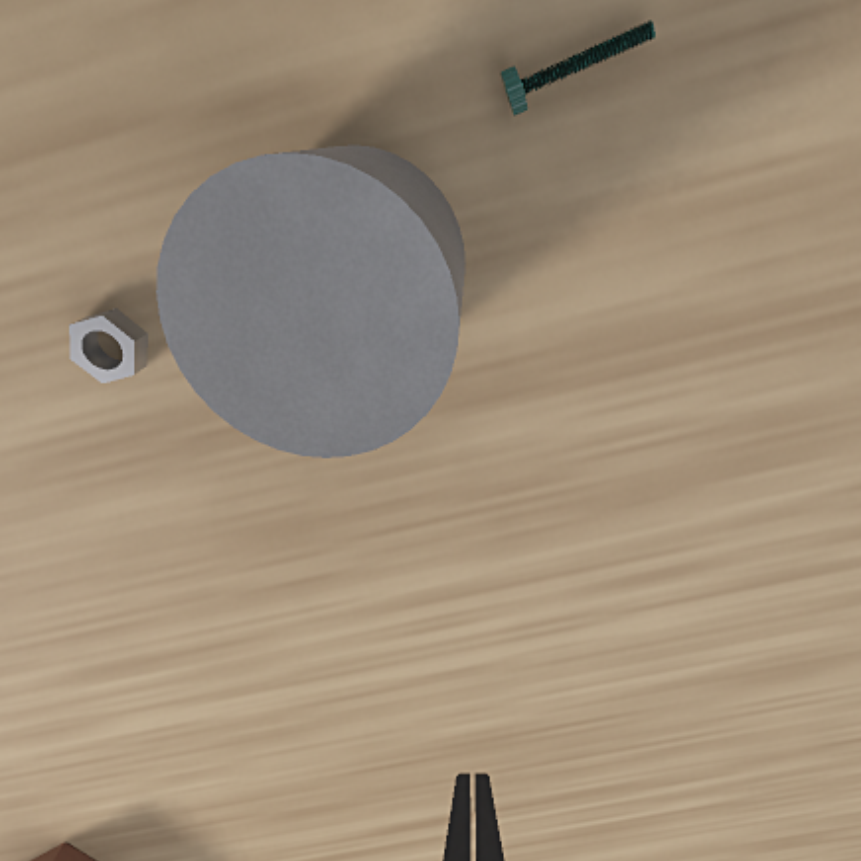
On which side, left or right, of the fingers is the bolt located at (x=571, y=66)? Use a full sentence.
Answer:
To grasp the bolt located at (x=571, y=66), the jaws have to slide right.
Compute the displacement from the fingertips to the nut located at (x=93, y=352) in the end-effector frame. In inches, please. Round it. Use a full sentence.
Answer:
Measured from the fingertips in the gripper frame, the nut located at (x=93, y=352) lies 3 in left, 2 in up and 3 in forward.
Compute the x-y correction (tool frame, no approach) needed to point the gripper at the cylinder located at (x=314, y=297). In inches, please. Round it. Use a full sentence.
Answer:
To point right at the cylinder located at (x=314, y=297), I need to shift 1 in left and 3 in up.
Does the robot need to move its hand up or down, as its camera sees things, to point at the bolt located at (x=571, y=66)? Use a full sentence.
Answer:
Judging by the wrist camera, the tool tip reaches alignment with the bolt located at (x=571, y=66) by moving up.
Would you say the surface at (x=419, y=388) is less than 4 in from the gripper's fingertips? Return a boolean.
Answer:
true
